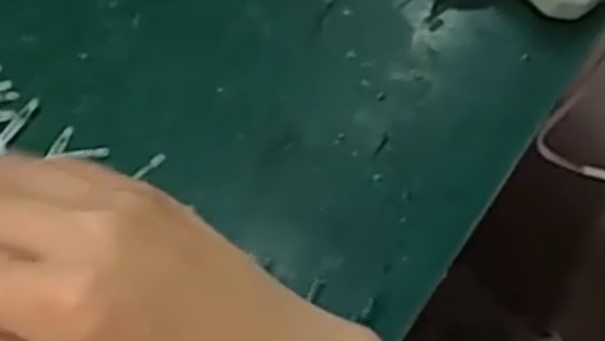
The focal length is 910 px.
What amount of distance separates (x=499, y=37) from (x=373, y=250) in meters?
0.12

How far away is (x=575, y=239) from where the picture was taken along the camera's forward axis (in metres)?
0.98

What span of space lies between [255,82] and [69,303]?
7.37 inches

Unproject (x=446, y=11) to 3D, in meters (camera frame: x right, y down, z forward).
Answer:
(0.067, -0.074, 0.425)

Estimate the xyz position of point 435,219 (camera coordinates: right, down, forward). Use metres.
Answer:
(0.053, 0.019, 0.374)

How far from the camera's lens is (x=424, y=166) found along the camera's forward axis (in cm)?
38.3

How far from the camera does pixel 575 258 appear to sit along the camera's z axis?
39.28 inches

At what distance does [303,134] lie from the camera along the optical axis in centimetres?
39.0

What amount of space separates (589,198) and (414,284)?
25.19 inches

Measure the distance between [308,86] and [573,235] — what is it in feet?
2.15

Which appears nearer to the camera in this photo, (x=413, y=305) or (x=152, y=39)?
(x=413, y=305)

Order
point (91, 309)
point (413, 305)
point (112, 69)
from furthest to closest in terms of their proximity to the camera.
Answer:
point (112, 69)
point (413, 305)
point (91, 309)

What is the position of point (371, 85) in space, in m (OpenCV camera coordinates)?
(0.030, -0.038, 0.401)

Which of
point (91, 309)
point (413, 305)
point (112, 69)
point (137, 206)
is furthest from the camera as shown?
point (112, 69)

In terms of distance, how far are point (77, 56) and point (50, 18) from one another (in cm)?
2.4

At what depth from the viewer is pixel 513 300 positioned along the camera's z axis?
1.03 metres

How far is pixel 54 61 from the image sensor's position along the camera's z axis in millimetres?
386

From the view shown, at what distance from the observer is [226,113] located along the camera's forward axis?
38.8 centimetres

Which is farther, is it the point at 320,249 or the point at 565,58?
the point at 565,58

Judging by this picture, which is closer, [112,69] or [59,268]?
[59,268]

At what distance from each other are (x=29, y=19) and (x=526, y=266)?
73.7 cm

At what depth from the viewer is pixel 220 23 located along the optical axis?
40.8 centimetres

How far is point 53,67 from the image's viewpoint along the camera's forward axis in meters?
0.38
